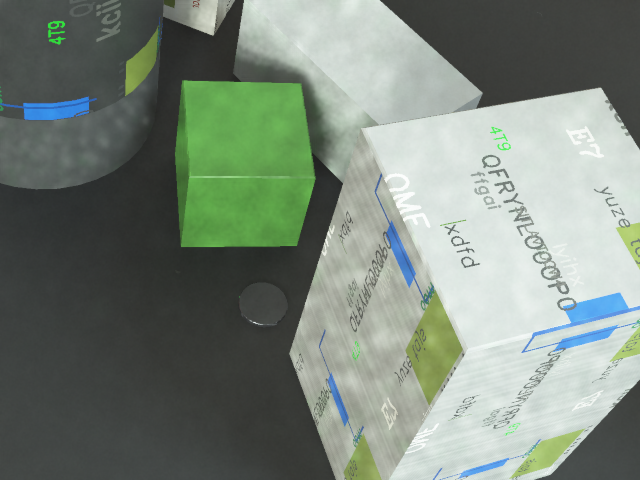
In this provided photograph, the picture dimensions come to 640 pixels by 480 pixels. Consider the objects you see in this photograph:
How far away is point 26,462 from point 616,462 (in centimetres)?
20.2

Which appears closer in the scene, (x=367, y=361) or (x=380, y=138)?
(x=380, y=138)

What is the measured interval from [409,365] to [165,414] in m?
0.114

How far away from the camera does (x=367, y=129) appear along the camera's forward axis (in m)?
0.273

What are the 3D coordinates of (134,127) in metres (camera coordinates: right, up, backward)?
(-0.070, 0.042, -0.399)

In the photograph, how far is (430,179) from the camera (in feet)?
0.877

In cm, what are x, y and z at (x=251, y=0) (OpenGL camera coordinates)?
(-2.6, 9.3, -41.0)

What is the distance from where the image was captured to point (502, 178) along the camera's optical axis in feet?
0.891

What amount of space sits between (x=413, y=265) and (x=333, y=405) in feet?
0.312

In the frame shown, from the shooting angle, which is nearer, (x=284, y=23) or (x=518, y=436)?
(x=518, y=436)

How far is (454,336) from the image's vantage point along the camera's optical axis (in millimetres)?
245

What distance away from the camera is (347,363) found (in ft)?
1.047

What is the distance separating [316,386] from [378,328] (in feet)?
0.231

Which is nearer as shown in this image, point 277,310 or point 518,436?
point 518,436

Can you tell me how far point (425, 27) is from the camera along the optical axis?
0.482m

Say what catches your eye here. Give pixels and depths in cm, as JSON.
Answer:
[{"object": "box", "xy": [476, 292], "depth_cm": 25.0}, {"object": "block", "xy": [347, 68], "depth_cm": 39.9}]

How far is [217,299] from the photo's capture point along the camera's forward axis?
38.4cm

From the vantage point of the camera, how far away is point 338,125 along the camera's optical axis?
15.98 inches
